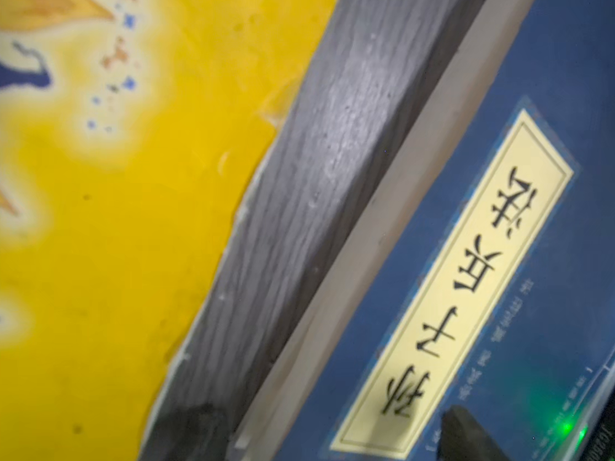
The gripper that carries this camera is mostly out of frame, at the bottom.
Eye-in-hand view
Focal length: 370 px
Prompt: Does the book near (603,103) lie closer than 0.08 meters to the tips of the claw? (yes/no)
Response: no

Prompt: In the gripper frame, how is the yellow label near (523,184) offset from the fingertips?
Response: right by 0.050 meters; up by 0.052 meters; forward by 0.027 meters

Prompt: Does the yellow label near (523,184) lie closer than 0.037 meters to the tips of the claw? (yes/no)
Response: no

